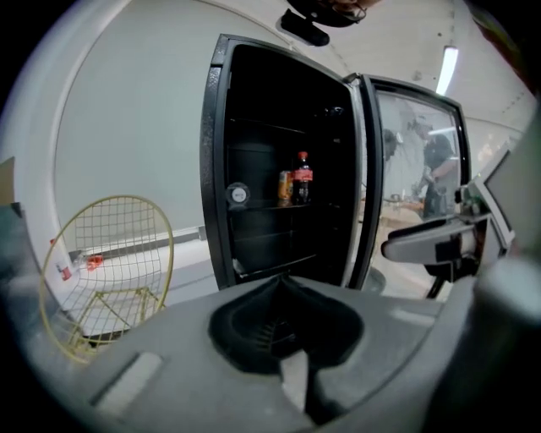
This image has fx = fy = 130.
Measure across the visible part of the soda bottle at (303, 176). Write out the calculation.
Physical size: about 16.7 cm
Endpoints: (303, 151), (303, 203)
Size in the image = 203 - 151 = 52 px
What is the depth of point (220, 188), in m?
0.171
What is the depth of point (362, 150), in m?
0.282
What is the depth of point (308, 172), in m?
0.377
